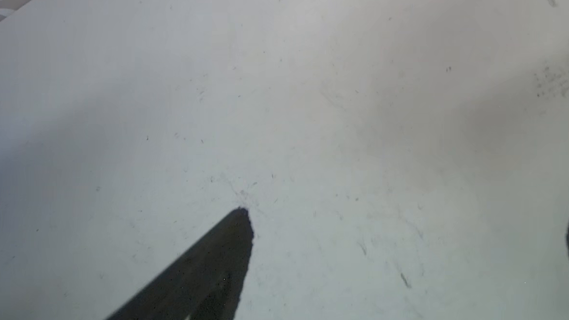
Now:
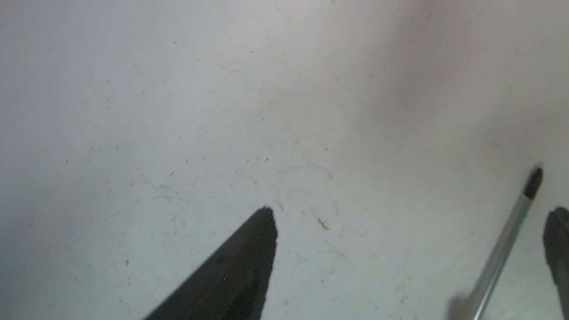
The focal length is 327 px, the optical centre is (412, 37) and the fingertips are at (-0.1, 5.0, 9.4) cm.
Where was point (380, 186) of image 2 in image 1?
[471, 260]
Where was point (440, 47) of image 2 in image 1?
[549, 146]
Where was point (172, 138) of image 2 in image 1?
[262, 149]
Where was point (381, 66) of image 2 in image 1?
[487, 145]
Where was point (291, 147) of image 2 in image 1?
[383, 195]
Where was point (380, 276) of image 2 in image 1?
out of view
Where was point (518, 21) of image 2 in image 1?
out of view
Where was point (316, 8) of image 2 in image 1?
[429, 71]
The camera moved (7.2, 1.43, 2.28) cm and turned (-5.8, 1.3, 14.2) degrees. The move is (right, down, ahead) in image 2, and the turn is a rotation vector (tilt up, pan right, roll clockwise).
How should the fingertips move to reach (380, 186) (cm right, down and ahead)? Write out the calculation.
Match in image 1: (471, 260)
Lens distortion: small
Corrected for the turn = (471, 260) rotated by (5.8, -1.3, -14.2) degrees = (506, 195)
Disparity in x = 506 - 380 = 126 px
Pixels from centre = 506 - 412 = 94 px
Depth = (focal length × move right - pixels from centre × move ahead) / disparity = (327 × 7.2 - 94 × 2.28) / 126 = (2354.4 - 214.32) / 126 = 2140.08 / 126 = 17.0 cm
Right of the camera ≈ -1.6 cm
Down from the camera ≈ 7.2 cm
From the fingertips = (right, down, depth) - fingertips = (-1.6, 7.2, 17.0) - (-0.1, 5.0, 9.4) = (-1.5, 2.2, 7.6) cm
Is that point where the fingertips would close? no
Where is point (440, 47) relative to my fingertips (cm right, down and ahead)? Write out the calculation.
Match in image 1: (549, 146)
Lens distortion: small
Corrected for the turn = (549, 146) rotated by (5.8, -1.3, -14.2) degrees = (555, 75)
Disparity in x = 555 - 440 = 115 px
Pixels from centre = 555 - 412 = 143 px
Depth = (focal length × move right - pixels from centre × move ahead) / disparity = (327 × 7.2 - 143 × 2.28) / 115 = (2354.4 - 326.04) / 115 = 2028.36 / 115 = 17.6 cm
Right of the camera = (x - centre x) × depth / focal length = (440 - 412) × 17.6 / 327 = 1.5 cm
Down from the camera = (y - centre y) × depth / focal length = (47 - 37) × 17.6 / 327 = 0.5 cm
From the fingertips = (right, down, depth) - fingertips = (1.5, 0.5, 17.6) - (-0.1, 5.0, 9.4) = (1.6, -4.5, 8.2) cm
Is that point where the fingertips would close? no
